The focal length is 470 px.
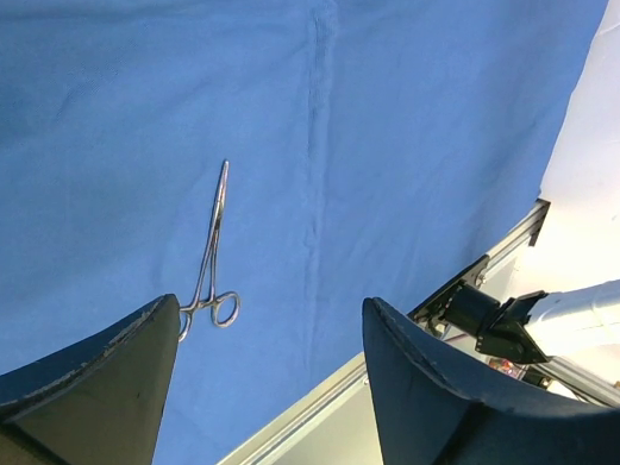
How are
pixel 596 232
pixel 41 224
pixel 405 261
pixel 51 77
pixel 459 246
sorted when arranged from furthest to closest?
pixel 596 232
pixel 459 246
pixel 405 261
pixel 41 224
pixel 51 77

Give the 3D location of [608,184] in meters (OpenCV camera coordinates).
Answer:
(0.473, -0.075, 0.761)

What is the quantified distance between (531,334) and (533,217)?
13.17 inches

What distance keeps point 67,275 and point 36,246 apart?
0.024 metres

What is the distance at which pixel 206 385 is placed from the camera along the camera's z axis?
1.149 feet

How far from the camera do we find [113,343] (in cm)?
9.8

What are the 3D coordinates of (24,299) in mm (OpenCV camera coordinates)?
(-138, 32, 217)

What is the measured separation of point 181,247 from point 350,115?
15.4cm

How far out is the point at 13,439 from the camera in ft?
0.188

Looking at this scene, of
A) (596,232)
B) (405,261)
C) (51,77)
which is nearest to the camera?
(51,77)

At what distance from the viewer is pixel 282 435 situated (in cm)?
48.8

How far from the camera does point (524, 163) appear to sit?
65.2cm

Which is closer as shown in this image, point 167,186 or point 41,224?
point 41,224

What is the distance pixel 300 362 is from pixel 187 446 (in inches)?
4.98

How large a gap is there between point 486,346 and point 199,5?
53.9cm

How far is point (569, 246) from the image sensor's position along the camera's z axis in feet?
2.752

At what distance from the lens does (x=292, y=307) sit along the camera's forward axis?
0.390 metres

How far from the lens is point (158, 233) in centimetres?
26.0

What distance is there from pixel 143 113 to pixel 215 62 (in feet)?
0.155

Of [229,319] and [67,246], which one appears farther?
[229,319]

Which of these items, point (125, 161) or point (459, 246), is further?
point (459, 246)

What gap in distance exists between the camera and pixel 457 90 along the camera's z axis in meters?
0.438

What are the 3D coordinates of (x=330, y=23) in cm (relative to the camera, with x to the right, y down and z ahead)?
(1.2, -12.6, 28.7)
